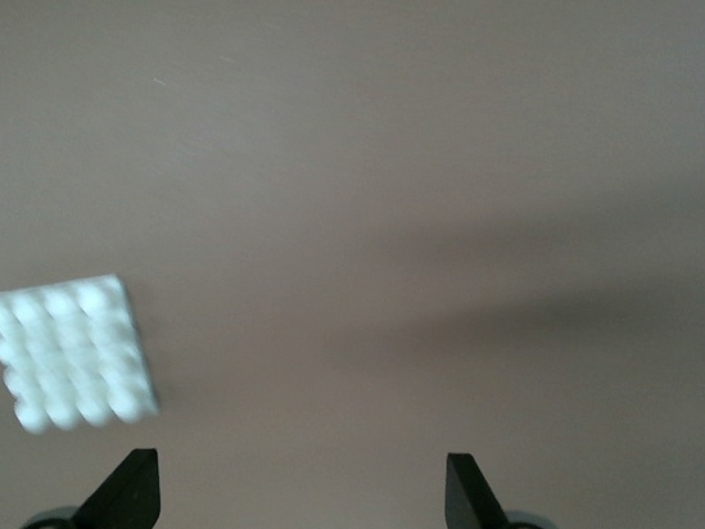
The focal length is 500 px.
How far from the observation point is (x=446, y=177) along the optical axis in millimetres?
392

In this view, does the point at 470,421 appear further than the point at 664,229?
Yes

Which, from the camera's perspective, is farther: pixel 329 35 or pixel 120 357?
pixel 120 357

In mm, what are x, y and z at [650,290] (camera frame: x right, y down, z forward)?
(234, 21, 393)

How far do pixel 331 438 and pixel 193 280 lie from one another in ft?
0.612

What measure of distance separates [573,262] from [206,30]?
34.0 centimetres

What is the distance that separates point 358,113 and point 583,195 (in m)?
0.183

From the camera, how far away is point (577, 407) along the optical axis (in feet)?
1.364

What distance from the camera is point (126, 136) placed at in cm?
40.8

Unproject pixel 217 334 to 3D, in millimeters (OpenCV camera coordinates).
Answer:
(-119, 62, 433)

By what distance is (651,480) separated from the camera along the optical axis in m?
0.422

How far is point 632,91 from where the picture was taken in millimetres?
369

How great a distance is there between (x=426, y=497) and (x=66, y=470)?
352mm

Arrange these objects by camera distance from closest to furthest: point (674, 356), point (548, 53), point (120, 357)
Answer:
1. point (548, 53)
2. point (674, 356)
3. point (120, 357)

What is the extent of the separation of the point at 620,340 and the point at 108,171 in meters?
0.445

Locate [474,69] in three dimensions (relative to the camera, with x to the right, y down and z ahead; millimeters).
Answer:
(91, -145, 376)

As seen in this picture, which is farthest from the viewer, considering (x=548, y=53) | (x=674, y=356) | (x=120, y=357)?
(x=120, y=357)

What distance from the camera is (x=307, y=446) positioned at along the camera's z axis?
1.458 feet

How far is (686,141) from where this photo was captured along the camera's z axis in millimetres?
372

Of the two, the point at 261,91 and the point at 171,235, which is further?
the point at 171,235

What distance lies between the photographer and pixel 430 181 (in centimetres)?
39.3

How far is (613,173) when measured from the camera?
0.380 meters

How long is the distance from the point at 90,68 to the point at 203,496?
0.393 metres
